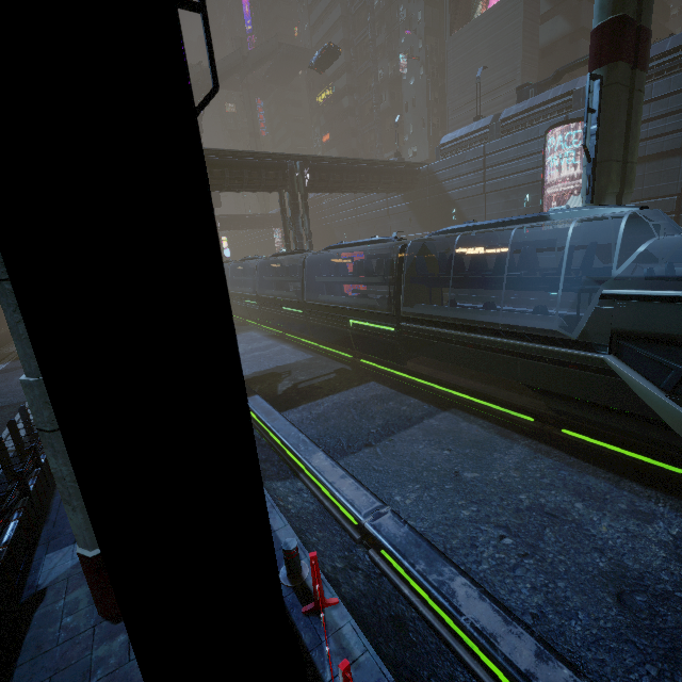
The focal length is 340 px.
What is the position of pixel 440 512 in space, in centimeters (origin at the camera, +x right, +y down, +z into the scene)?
(223, 382, 762)

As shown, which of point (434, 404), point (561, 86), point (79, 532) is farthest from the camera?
point (561, 86)

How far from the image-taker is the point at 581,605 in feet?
17.8

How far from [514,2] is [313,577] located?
4866 centimetres

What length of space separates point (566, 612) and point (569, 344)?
17.8 ft

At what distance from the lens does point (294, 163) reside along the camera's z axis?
90.5 feet

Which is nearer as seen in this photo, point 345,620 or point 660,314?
point 345,620

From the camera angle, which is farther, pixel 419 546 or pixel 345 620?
pixel 419 546

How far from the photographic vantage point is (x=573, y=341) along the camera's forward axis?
8109 mm

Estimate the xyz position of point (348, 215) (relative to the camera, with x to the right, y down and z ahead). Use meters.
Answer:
(1.03, -16.09, 43.81)

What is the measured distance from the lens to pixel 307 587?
502 centimetres

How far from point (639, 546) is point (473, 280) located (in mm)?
7098

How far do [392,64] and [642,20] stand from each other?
4922 centimetres

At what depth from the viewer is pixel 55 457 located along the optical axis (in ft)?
13.5

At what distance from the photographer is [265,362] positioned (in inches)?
795

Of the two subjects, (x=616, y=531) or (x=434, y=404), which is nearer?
(x=616, y=531)

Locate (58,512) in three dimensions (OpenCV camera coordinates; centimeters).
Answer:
(-600, 363, 723)

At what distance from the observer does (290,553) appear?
505cm

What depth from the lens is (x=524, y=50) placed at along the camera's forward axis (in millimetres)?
33469

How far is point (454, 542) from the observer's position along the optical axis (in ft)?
22.3

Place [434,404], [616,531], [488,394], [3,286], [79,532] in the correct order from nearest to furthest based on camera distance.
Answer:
1. [3,286]
2. [79,532]
3. [616,531]
4. [488,394]
5. [434,404]

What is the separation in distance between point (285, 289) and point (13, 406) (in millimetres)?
16982

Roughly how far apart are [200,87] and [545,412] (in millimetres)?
63356
